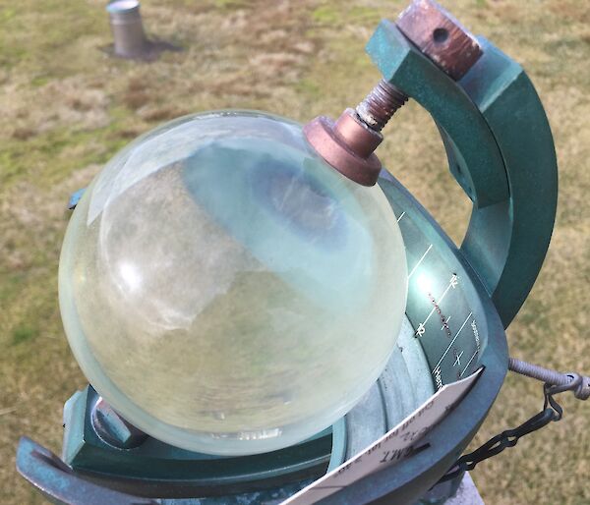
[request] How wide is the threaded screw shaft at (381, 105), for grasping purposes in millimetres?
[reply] 10 millimeters.
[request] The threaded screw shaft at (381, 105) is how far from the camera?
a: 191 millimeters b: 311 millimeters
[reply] b
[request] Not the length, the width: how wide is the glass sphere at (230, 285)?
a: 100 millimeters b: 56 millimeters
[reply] a
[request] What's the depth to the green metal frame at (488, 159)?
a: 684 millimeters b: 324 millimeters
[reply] b
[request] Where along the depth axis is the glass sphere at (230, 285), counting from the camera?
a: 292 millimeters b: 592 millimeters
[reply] a
